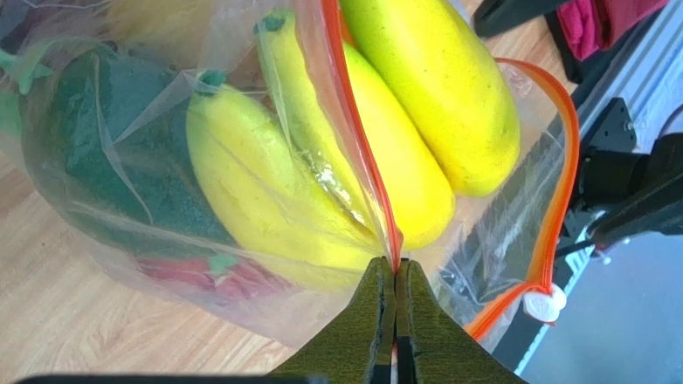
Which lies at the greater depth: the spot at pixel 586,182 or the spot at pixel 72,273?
spot at pixel 586,182
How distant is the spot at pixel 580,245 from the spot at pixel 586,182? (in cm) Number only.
6.9
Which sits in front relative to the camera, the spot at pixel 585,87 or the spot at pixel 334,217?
spot at pixel 334,217
